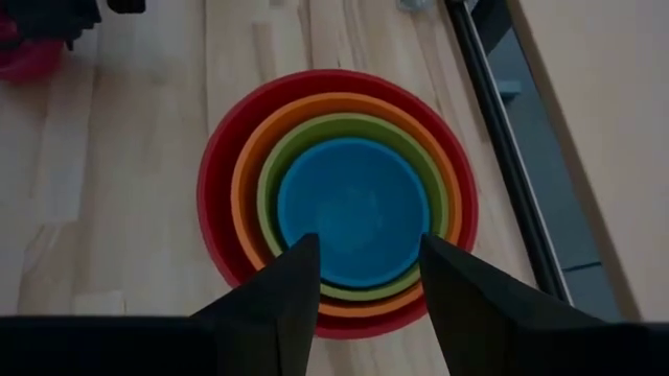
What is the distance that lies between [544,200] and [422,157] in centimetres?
23.5

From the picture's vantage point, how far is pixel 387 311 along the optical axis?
0.291m

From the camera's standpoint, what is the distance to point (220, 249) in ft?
0.907

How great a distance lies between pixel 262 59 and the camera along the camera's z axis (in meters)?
0.481

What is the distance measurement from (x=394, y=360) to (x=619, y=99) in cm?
50.0

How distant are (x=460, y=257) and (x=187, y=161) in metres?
0.391

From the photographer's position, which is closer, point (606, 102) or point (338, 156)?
point (338, 156)

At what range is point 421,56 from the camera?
527 millimetres

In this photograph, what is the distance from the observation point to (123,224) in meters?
0.374

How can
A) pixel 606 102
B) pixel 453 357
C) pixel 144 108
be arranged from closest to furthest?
pixel 453 357, pixel 144 108, pixel 606 102

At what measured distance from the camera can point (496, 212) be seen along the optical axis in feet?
1.474

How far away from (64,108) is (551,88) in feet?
2.156

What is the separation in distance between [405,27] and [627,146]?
0.368 m

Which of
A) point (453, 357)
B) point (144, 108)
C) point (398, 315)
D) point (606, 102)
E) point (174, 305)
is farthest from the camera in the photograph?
point (606, 102)

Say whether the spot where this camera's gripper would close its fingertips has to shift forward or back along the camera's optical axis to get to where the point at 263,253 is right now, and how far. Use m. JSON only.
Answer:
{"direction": "forward", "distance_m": 0.188}

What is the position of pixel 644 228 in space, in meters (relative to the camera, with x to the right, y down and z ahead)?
(0.394, 0.050, 0.429)

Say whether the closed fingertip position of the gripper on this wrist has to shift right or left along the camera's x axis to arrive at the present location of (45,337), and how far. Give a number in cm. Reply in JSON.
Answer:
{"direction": "left", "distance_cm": 4.1}

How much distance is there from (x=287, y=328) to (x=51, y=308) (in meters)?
0.395

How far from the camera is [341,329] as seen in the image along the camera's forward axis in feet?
0.887

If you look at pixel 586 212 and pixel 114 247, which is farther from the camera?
pixel 586 212

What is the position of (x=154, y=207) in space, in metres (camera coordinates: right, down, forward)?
(-0.209, 0.021, 0.385)

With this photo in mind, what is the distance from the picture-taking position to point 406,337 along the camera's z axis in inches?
14.93

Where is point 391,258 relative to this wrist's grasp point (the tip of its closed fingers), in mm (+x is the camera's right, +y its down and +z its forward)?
(44, 50, 227)

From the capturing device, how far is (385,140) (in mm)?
372

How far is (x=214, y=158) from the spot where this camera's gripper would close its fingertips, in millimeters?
239

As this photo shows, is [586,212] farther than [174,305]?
Yes

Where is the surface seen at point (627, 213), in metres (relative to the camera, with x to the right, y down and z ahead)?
(0.376, 0.032, 0.434)
